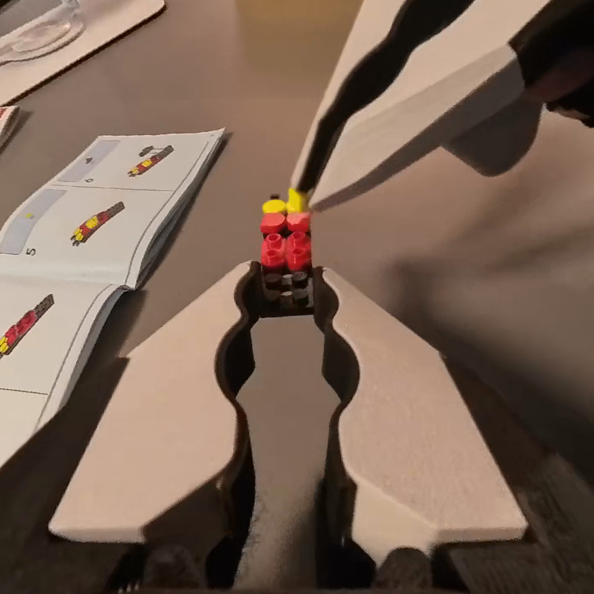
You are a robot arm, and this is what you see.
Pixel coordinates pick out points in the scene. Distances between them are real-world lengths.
The vector from the spot at pixel (197, 11) to the spot at pixel (503, 458) has a length of 51.2 centimeters.
Looking at the spot at pixel (407, 388) and the spot at pixel (197, 11), what sits nearer the lens is the spot at pixel (407, 388).
For the spot at pixel (164, 124) versus the spot at pixel (30, 473), closer to the camera is the spot at pixel (30, 473).
Checking the spot at pixel (294, 83) against the spot at pixel (503, 458), the farther from the camera turns out to be the spot at pixel (294, 83).
The distance from the camera to the spot at pixel (469, 447) is 7.5 centimeters.
